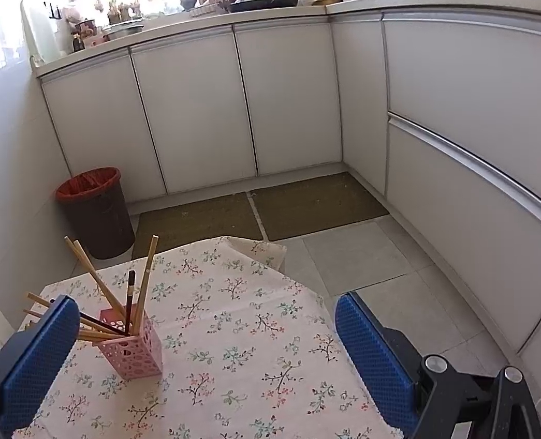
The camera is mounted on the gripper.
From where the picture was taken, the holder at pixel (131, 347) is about 390 mm away.
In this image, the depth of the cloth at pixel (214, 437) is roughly 346 mm.
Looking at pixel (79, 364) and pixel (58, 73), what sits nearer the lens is pixel (79, 364).
